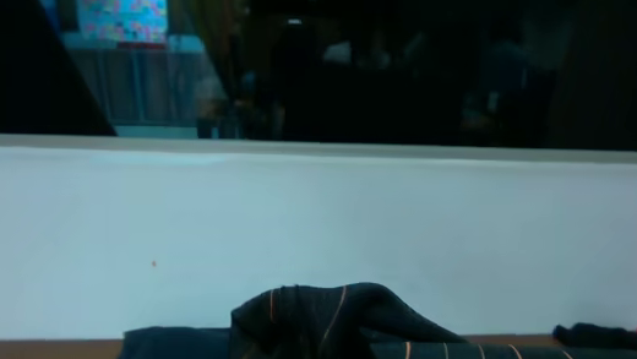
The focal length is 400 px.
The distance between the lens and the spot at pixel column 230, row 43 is 0.626m.
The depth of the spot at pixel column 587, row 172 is 0.679m.
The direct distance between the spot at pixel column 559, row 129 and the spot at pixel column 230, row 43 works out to 0.591m.
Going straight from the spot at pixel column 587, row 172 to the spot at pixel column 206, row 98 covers 0.660m.
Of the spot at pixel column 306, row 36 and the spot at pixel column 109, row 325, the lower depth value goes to the spot at pixel column 306, row 36.
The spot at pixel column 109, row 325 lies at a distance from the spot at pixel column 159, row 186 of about 0.299m.
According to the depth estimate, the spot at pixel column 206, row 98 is 0.653m from the camera.
